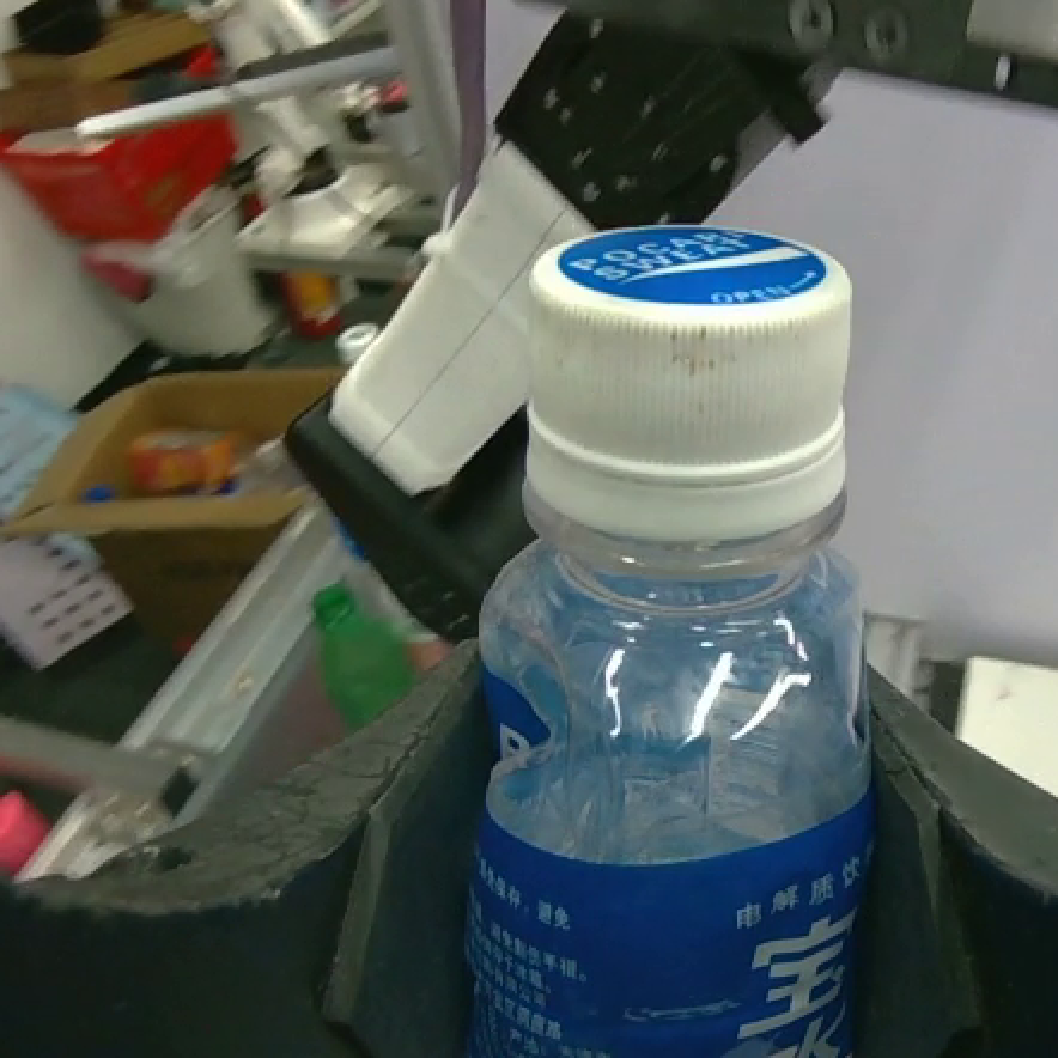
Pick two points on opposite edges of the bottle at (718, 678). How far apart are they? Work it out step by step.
True size: about 3.9 cm
Opposite edges: (487, 669), (862, 685)
Size in pixels = sqrt((862 - 487)^2 + (685 - 669)^2) = 375 px
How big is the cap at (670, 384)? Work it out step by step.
True size: about 2.8 cm
Opposite edges: (532, 380), (840, 389)
Size in pixels = sqrt((840 - 532)^2 + (389 - 380)^2) = 308 px
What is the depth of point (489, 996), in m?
0.109
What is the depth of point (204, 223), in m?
2.361
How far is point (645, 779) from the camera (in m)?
0.098
